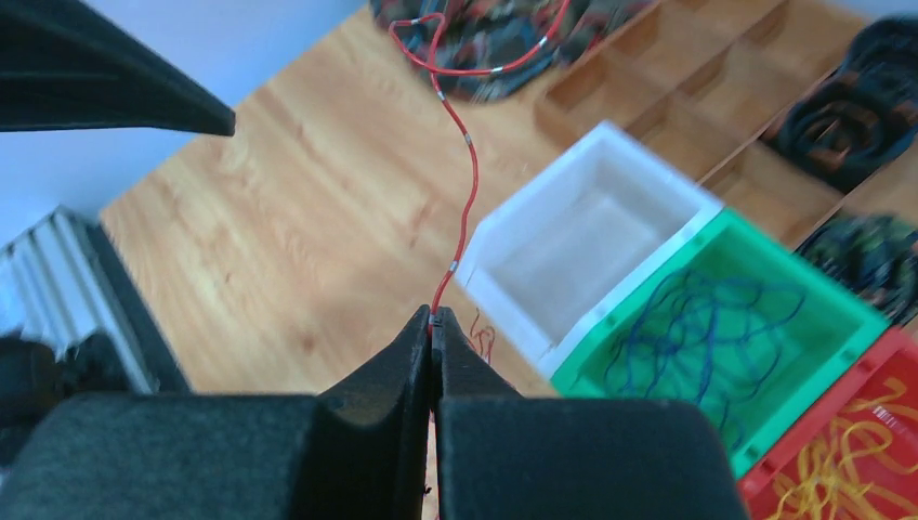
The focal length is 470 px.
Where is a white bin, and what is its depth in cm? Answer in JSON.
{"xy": [588, 230], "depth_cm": 44.0}
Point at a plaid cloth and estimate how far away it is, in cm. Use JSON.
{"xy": [498, 27], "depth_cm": 53.1}
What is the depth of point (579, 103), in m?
0.496
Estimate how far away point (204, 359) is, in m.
0.467
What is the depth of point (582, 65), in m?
0.463
